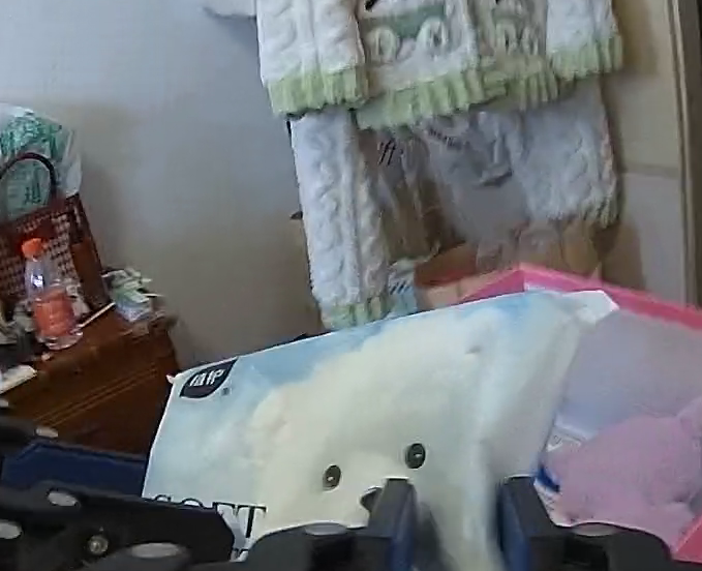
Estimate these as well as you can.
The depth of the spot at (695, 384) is 37.1 cm.
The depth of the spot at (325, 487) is 18.0 cm.
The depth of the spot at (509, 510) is 13.3 cm.
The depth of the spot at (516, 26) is 105.9 cm.
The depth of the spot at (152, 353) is 114.8 cm.
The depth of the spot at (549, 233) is 123.2 cm.
